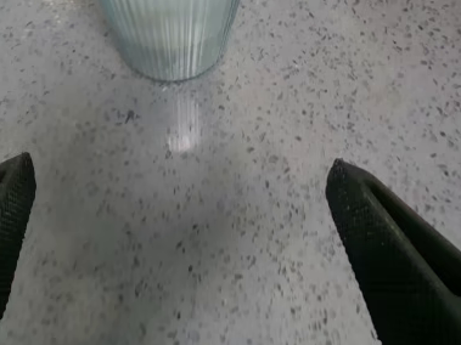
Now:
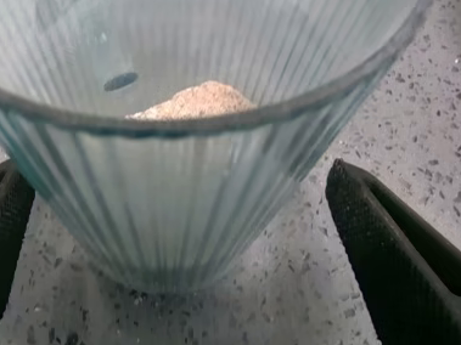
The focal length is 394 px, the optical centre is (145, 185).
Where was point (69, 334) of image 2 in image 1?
[129, 112]
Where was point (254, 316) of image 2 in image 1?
[232, 87]
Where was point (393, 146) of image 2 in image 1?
out of view
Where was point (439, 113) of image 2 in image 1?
out of view
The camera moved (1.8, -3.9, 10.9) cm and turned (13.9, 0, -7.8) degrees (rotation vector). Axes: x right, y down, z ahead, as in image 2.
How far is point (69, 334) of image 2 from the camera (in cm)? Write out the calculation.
Match in image 1: (129, 112)
Lens distortion: small
Corrected for the turn = (129, 112) rotated by (-13.9, 0, 7.8) degrees = (133, 207)
Disparity in y = 207 - 334 = -127 px
Pixels from centre = 207 - 185 = 22 px
Depth = (focal length * move down - pixels from centre * move ahead) / disparity = (394 * (-3.9) - 22 * 10.9) / (-127) = (-1536.6 - 239.8) / (-127) = -1776.4 / (-127) = 14.0 cm
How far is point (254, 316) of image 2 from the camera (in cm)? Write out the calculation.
Match in image 1: (232, 87)
Lens distortion: small
Corrected for the turn = (232, 87) rotated by (-13.9, 0, 7.8) degrees = (235, 197)
Disparity in y = 197 - 316 = -119 px
Pixels from centre = 197 - 185 = 12 px
Depth = (focal length * move down - pixels from centre * move ahead) / disparity = (394 * (-3.9) - 12 * 10.9) / (-119) = (-1536.6 - 130.8) / (-119) = -1667.4 / (-119) = 14.0 cm
